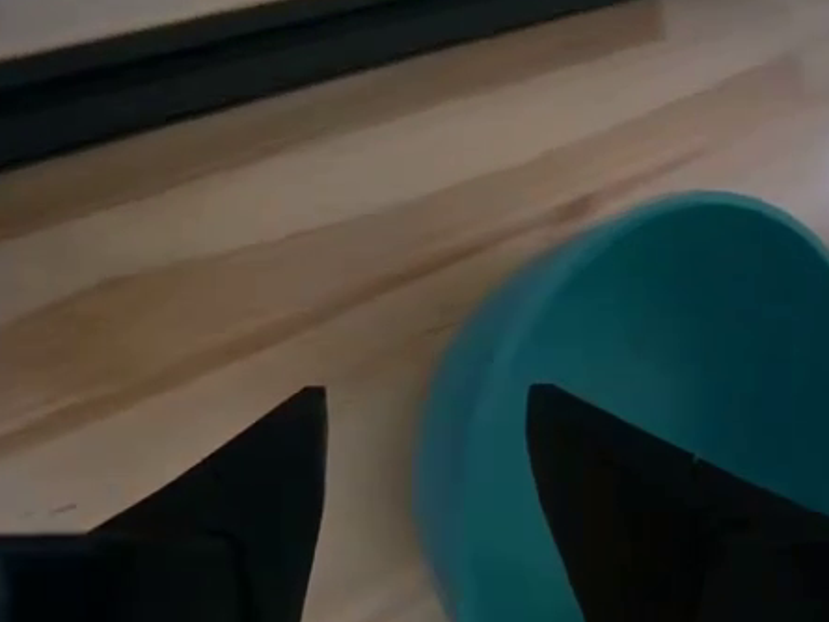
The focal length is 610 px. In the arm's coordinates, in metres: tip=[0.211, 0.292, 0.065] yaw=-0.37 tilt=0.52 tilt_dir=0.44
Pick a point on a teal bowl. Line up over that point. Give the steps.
Teal bowl: at (686, 317)
Where the gripper would land: (315, 383)
Error right in the image ≈ 0.118 m
Error up in the image ≈ 0.020 m
Image right, in the arm's axes = (cos(yaw), sin(yaw)) = (cos(-0.37), sin(-0.37)) = (0.932, -0.362)
Image up, in the arm's axes = (-sin(yaw), cos(yaw)) = (0.362, 0.932)
Move = error right · image right + error up · image up = 0.118 · (0.932, -0.362) + 0.020 · (0.362, 0.932) = (0.117, -0.024) m
Target = tip + move = (0.211, 0.292) + (0.117, -0.024) = (0.328, 0.268) m
Distance to move = √(0.117² + (-0.024)²) = 0.119 m
Already lined up (within 0.02 m)? 0.119 ≥ 0.02, so no
